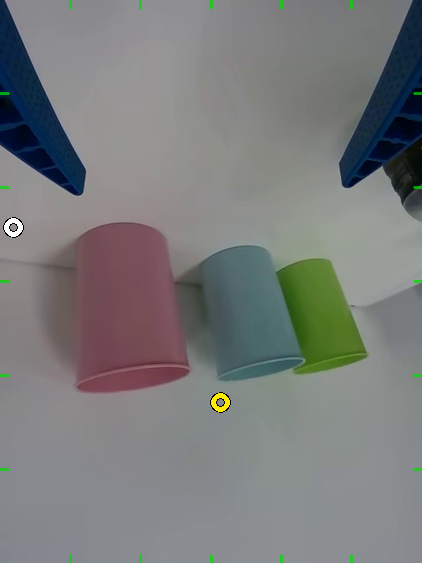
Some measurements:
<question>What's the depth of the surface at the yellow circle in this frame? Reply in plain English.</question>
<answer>Around 67.6 centimeters.</answer>
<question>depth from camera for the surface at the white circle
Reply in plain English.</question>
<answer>It's about 48.0 centimeters away.</answer>
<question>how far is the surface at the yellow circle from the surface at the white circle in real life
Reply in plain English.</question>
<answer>Just about 47.4 centimeters.</answer>
